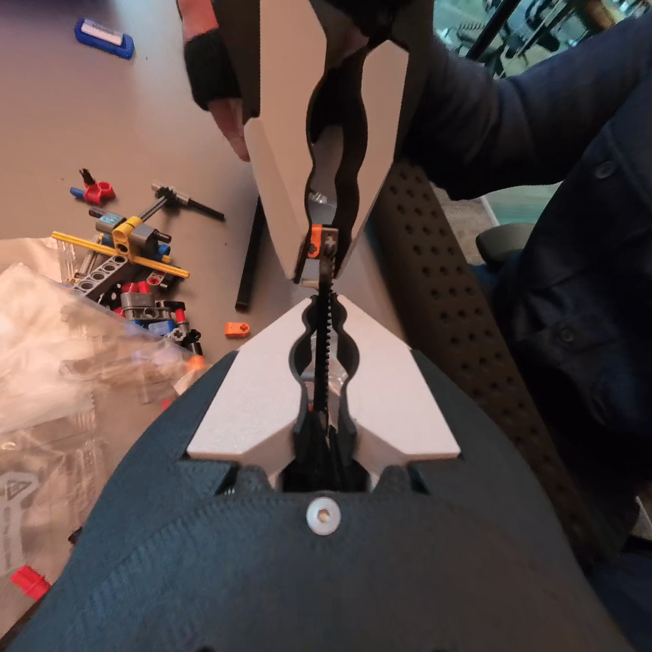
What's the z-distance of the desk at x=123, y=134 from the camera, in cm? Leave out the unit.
20.2

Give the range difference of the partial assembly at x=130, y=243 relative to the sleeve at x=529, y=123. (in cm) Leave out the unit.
-14.8

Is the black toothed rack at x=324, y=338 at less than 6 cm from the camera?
no

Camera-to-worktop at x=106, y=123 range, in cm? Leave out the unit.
20.0

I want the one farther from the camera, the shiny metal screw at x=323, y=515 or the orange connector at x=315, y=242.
orange connector

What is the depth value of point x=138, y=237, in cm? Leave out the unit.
15.0

